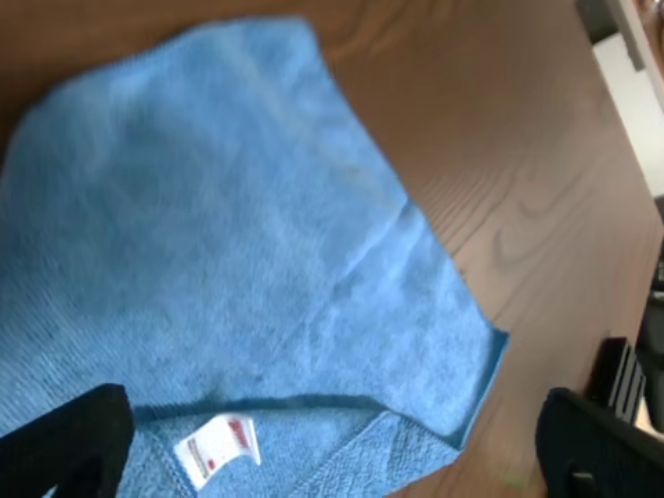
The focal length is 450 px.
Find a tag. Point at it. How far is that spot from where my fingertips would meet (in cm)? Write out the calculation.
Where the fingertips would meet: pixel (325, 409), depth ~ 9.5 cm
Tag: pixel (220, 441), depth ~ 18.9 cm
Forward = object depth - fingertip depth = 18.9 - 9.5 = 9.4 cm
Right of the fingertips ~ -4.5 cm
Down from the fingertips ~ 4.8 cm
Distance = sqrt(forward**2 + right**2 + down**2) = sqrt(9.4**2 + (-4.5)**2 + 4.8**2) = 11.5 cm
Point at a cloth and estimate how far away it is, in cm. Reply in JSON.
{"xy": [217, 271], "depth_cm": 21.6}
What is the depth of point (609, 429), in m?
0.073
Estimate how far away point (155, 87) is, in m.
0.212
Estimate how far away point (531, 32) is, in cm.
52.5
